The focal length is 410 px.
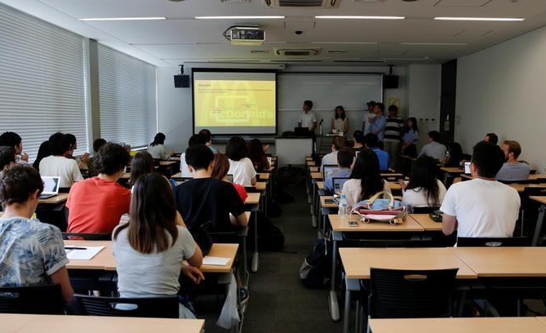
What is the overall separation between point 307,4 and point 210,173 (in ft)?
9.76

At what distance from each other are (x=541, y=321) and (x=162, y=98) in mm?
11674

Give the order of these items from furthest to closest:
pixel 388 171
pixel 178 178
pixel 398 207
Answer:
1. pixel 388 171
2. pixel 178 178
3. pixel 398 207

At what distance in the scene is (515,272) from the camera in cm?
226

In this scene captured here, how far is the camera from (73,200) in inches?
118

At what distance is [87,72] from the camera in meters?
7.95

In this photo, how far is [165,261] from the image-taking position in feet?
6.70

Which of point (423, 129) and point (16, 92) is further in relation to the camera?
point (423, 129)

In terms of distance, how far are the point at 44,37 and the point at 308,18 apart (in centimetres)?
424

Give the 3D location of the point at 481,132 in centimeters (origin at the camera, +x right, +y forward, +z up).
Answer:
(467, 912, 76)

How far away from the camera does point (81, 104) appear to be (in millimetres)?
7821

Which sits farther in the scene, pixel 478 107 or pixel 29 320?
pixel 478 107

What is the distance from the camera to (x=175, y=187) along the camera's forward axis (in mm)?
3486

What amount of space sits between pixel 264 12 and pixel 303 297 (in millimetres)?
4054

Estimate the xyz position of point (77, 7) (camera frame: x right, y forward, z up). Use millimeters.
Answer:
(-2665, 5685, 2169)

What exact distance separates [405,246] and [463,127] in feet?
27.4

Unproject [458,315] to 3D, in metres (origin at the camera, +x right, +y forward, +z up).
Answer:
(1.17, 2.57, -0.94)

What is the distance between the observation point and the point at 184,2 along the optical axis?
541 centimetres

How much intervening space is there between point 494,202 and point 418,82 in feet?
31.4

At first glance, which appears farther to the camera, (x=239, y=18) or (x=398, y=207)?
(x=239, y=18)

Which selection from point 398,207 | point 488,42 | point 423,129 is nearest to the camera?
point 398,207

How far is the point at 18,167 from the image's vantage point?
205 cm

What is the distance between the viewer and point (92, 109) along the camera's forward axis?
804 cm
